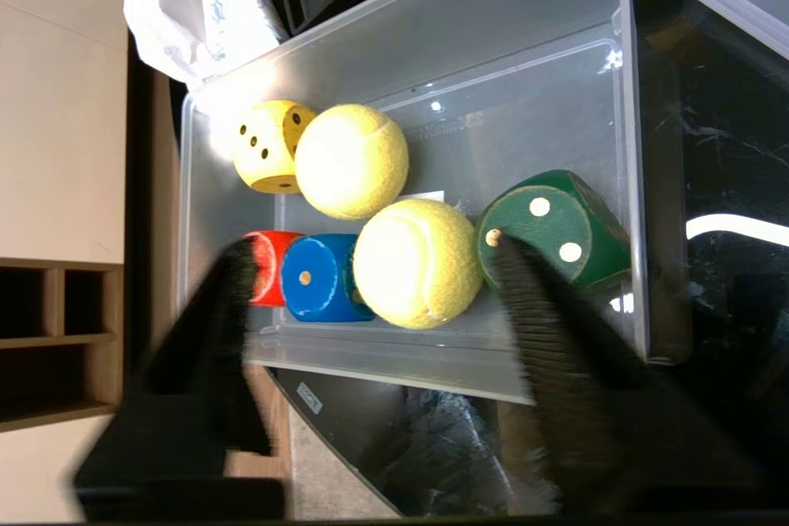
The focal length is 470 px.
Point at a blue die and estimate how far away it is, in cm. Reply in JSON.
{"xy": [318, 279], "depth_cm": 26.0}
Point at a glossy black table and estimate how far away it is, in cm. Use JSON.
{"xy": [713, 131], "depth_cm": 19.5}
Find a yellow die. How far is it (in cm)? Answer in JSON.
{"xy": [263, 146], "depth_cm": 29.6}
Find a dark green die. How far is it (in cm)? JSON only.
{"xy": [558, 232], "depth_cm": 18.1}
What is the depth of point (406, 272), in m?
0.218
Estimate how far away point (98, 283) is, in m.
1.185
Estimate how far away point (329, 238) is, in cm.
26.4
